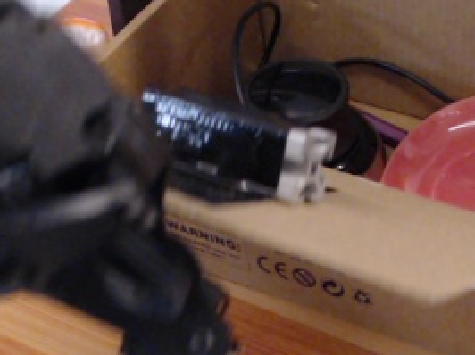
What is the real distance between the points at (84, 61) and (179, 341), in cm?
8.3
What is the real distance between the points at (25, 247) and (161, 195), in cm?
8.1
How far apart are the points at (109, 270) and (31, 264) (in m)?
0.066
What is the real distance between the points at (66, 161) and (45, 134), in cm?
0.6
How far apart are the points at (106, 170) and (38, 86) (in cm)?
1.9
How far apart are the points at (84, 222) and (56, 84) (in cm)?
2.4
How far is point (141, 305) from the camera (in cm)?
26.4
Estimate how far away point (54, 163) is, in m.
0.188
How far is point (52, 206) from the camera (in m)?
0.194
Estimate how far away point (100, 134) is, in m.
0.188
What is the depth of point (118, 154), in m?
0.193
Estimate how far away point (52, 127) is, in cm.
18.8
